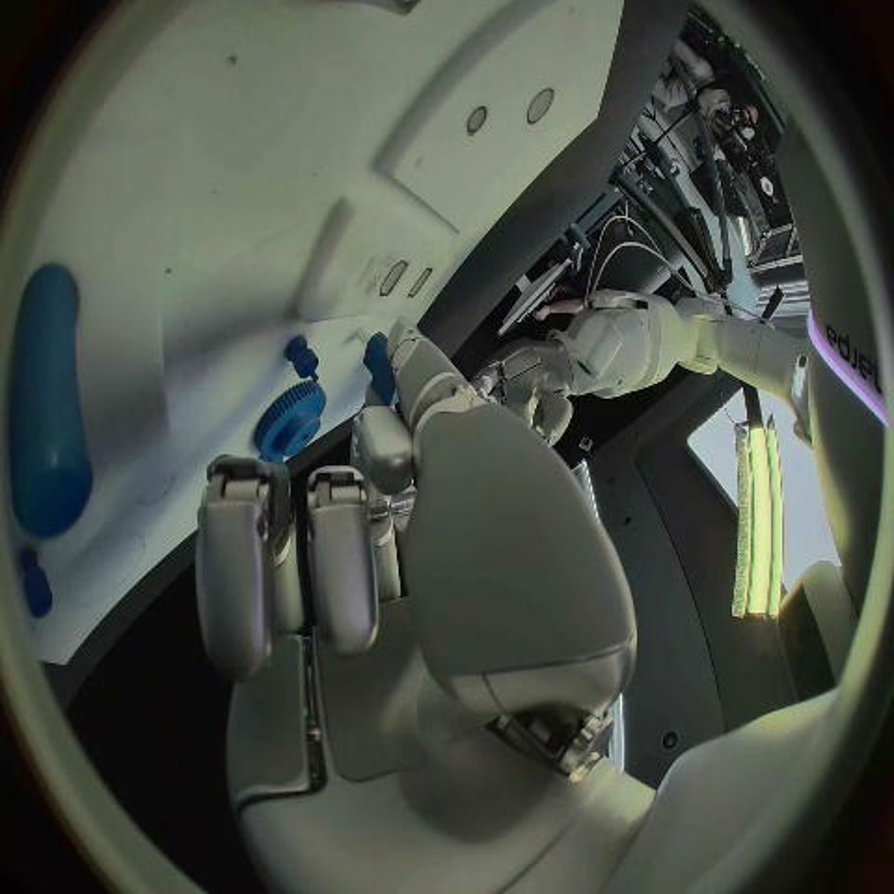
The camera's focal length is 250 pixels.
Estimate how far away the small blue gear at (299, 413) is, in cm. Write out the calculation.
Actual span ≈ 5.6 cm
Endpoints: (261, 451), (322, 391)
Span in pixels = √((322 − 261)² + (451 − 391)²) = 86 px
Distance from the camera = focal length × actual span / span in pixels = 250 × 5.6 / 86 = 16.3 cm
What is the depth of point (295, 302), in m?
0.099
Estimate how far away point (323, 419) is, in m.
0.250
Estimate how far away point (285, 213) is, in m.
0.061
